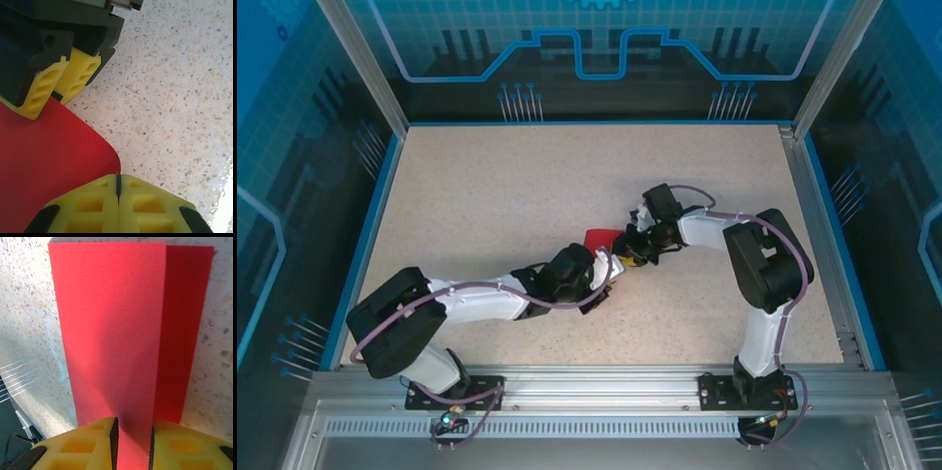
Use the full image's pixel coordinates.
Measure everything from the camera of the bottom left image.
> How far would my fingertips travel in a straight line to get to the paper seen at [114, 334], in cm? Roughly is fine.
Distance is 5 cm.
